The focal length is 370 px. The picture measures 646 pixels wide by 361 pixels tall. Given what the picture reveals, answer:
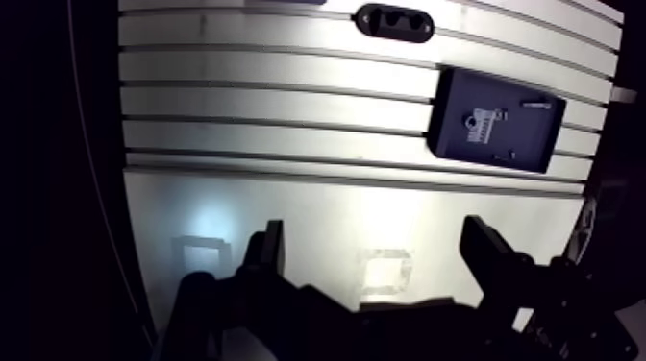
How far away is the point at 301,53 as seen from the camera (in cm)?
45.8

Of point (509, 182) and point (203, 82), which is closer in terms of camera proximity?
point (203, 82)

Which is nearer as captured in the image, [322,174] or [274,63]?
[274,63]

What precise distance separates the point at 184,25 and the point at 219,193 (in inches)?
9.52

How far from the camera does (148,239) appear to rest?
0.552m

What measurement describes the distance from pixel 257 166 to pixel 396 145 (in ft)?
0.654

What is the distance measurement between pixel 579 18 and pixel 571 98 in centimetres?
13.5

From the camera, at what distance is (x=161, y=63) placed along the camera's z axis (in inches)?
17.75

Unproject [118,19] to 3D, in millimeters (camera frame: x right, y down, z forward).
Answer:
(-260, -225, 419)

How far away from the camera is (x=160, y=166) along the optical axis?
0.512 meters

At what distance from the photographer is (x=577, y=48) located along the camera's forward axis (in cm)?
44.4

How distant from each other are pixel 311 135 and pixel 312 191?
81mm

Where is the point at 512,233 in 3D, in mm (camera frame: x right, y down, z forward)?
(357, 87, 573)

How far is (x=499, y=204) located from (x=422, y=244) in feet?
0.478

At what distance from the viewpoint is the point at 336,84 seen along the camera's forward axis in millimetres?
473

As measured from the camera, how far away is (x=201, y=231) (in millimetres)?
549

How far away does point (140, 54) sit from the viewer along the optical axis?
0.443 m

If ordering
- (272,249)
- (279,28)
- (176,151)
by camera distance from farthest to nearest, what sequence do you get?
(176,151) > (279,28) > (272,249)

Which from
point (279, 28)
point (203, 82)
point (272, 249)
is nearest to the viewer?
point (272, 249)

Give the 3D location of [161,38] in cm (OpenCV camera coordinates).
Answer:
(-19.6, -19.4, 43.6)

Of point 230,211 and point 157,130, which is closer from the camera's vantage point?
point 157,130

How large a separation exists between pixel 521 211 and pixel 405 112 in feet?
0.919

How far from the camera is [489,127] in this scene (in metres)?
0.495
